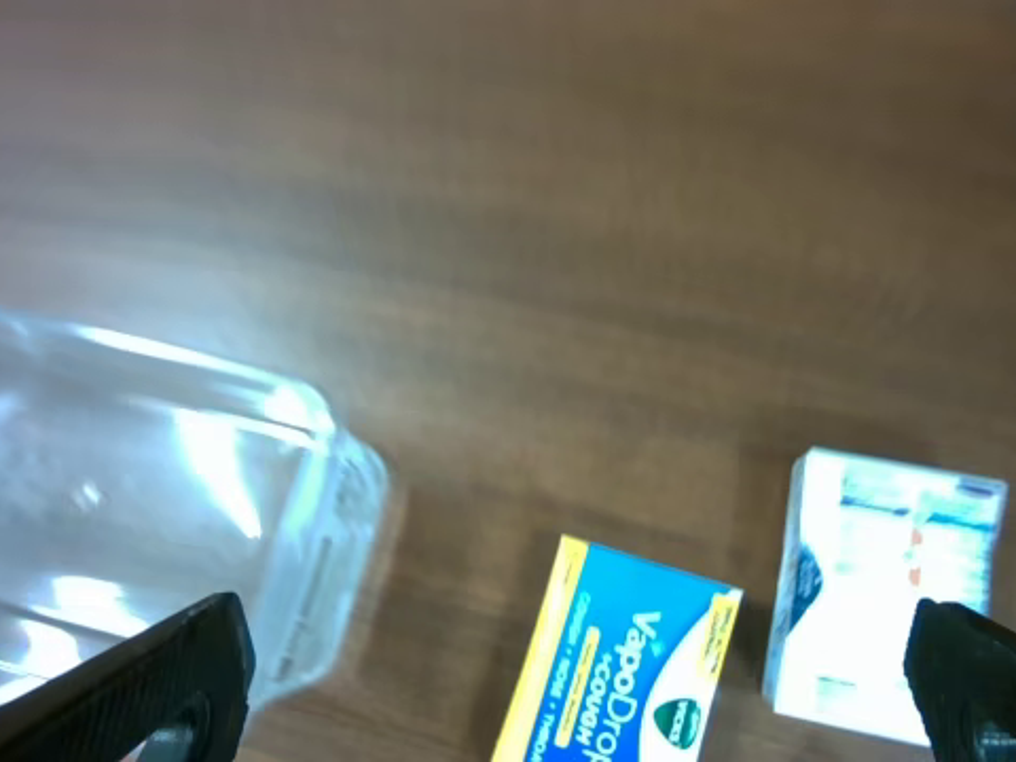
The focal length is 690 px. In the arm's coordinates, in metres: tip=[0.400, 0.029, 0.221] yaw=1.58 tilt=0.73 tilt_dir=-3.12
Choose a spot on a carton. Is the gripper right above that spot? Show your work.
Carton: pixel (614, 667)
Spot straight below the gripper: (603, 605)
Error right in the image ≈ 0.005 m
Error up in the image ≈ -0.025 m
Image right, in the arm's axes = (cos(yaw), sin(yaw)) = (cos(1.58), sin(1.58)) = (-0.009, 1.000)
Image up, in the arm's axes = (-sin(yaw), cos(yaw)) = (-1.000, -0.009)
Move = error right · image right + error up · image up = 0.005 · (-0.009, 1.000) + (-0.025) · (-1.000, -0.009) = (0.025, 0.005) m
Goal = tip + move = (0.400, 0.029) + (0.025, 0.005) = (0.425, 0.034) m
Length of the move = √(0.025² + 0.005²) = 0.025 m
Lined up (within 0.02 m)? 0.025 ≥ 0.02, so no
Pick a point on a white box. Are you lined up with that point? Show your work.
White box: pixel (879, 583)
Spot straight below the gripper: (603, 605)
Error right in the image ≈ 0.110 m
Error up in the image ≈ 0.009 m
Image right, in the arm's axes = (cos(yaw), sin(yaw)) = (cos(1.58), sin(1.58)) = (-0.009, 1.000)
Image up, in the arm's axes = (-sin(yaw), cos(yaw)) = (-1.000, -0.009)
Move = error right · image right + error up · image up = 0.110 · (-0.009, 1.000) + 0.009 · (-1.000, -0.009) = (-0.010, 0.110) m
Goal = tip + move = (0.400, 0.029) + (-0.010, 0.110) = (0.390, 0.139) m
Length of the move = √((-0.010)² + 0.110²) = 0.110 m
Lined up (within 0.02 m)? 0.110 ≥ 0.02, so no
